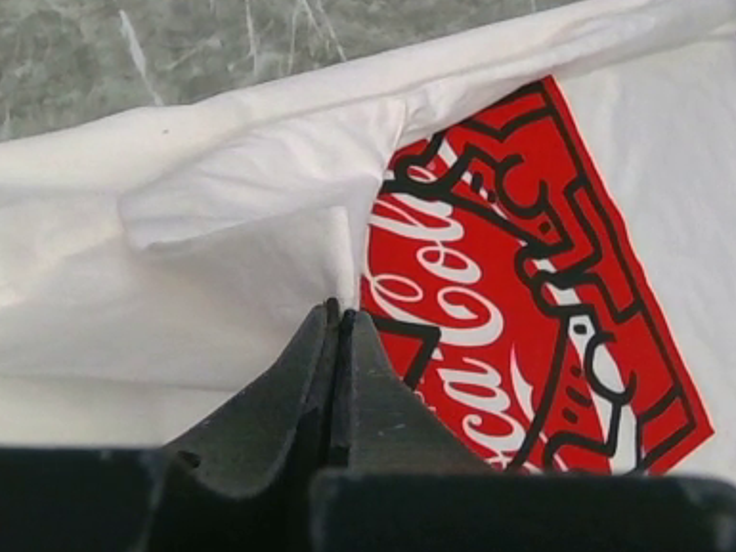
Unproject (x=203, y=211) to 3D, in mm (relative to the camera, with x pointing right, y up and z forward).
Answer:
(-59, 24, 271)

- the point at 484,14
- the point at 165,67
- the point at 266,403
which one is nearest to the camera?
the point at 266,403

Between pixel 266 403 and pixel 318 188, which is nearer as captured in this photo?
pixel 266 403

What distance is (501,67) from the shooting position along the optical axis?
0.437 meters

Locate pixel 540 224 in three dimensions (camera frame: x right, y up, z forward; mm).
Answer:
(101, 31, 437)

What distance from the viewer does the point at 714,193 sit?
523 mm

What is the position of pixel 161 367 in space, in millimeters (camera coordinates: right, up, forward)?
(-80, -36, 294)

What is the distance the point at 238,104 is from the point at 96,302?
12.5 centimetres

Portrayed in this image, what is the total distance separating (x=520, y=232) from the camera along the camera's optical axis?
16.90 inches

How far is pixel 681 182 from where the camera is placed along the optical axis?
0.510 m

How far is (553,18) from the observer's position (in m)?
0.476

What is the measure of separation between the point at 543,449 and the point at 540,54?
0.238m

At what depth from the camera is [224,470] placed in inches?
2.84

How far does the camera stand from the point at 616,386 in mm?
437

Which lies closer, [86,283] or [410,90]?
[86,283]

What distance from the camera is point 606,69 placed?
0.501 metres

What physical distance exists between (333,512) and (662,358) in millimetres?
467

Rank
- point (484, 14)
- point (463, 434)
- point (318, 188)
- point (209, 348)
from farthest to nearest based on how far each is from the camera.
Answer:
1. point (484, 14)
2. point (463, 434)
3. point (318, 188)
4. point (209, 348)

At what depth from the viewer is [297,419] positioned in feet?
0.297

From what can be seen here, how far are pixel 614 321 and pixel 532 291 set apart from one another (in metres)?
0.063

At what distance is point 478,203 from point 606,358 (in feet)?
0.392

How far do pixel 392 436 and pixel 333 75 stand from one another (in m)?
0.328

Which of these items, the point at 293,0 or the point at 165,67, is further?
the point at 293,0
